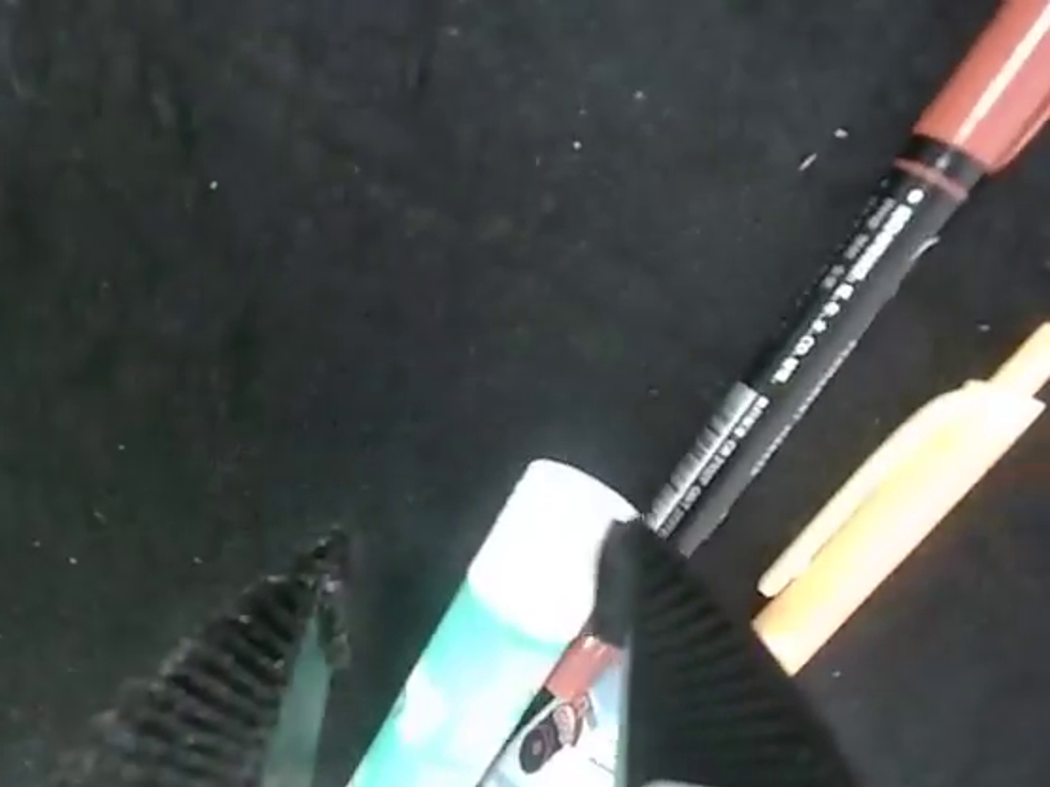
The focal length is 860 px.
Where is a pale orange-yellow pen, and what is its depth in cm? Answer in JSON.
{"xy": [899, 501], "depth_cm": 13.6}
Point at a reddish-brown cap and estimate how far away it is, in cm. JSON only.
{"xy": [990, 91], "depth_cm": 11.2}
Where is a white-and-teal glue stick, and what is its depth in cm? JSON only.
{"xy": [465, 718], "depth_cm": 14.0}
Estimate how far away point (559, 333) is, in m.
0.131
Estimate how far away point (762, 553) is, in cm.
14.4
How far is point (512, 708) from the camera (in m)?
0.141
